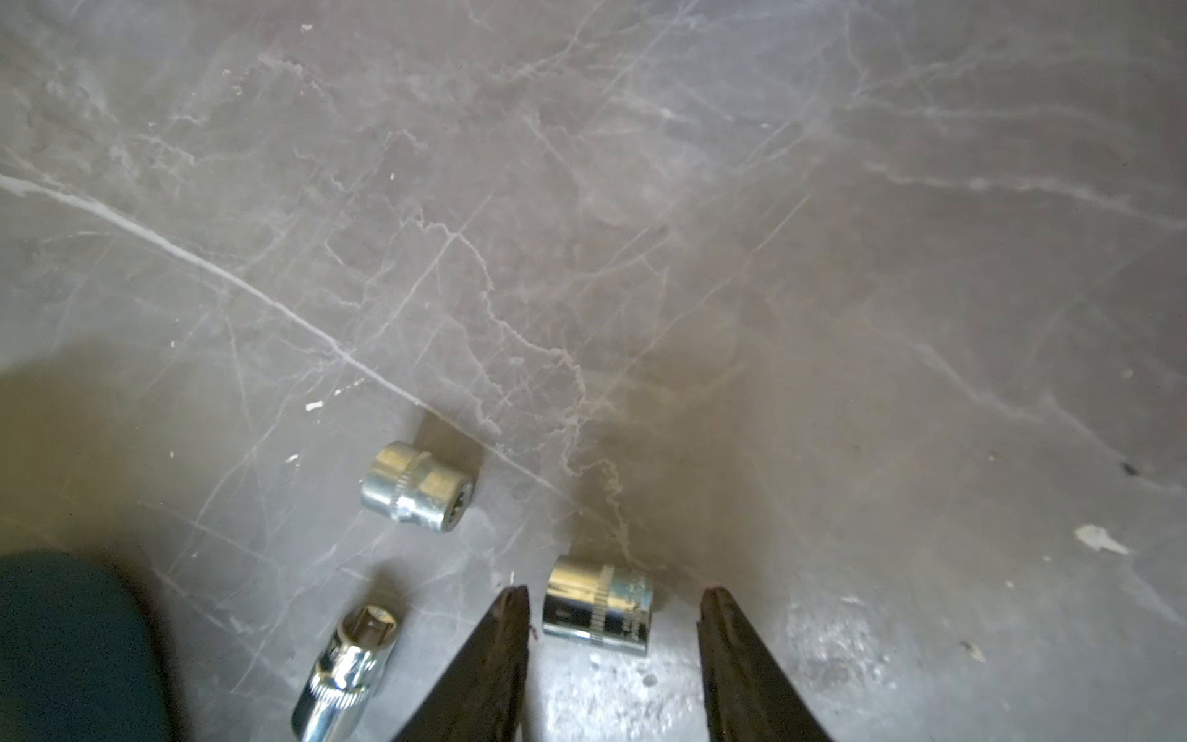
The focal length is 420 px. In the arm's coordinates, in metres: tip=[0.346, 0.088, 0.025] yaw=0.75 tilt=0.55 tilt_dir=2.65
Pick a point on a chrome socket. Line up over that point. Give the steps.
Chrome socket: pixel (422, 493)
Going straight down, the gripper lands at: (604, 603)
Gap right in the picture: about -0.047 m
Gap up in the picture: about 0.022 m
Picture right, in the arm's axes = (cos(yaw), sin(yaw)) = (cos(0.75), sin(0.75)) = (0.732, 0.682)
Picture up, in the arm's axes = (-sin(yaw), cos(yaw)) = (-0.682, 0.732)
Move = gap right * picture right + gap up * picture up = -0.047 * (0.732, 0.682) + 0.022 * (-0.682, 0.732) = (-0.049, -0.016) m
New position = tip + move = (0.346, 0.088) + (-0.049, -0.016) = (0.297, 0.072) m
Length of the move = sqrt((-0.049)^2 + (-0.016)^2) = 0.052 m
Lined up to begin with (within 0.02 m)? 0.052 >= 0.02, so no
